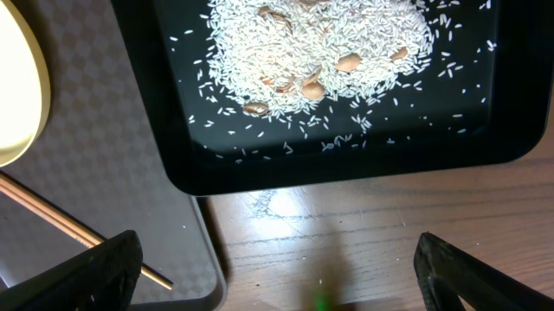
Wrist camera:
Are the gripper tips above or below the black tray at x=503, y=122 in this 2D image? below
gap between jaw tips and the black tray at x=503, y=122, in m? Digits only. 0.217
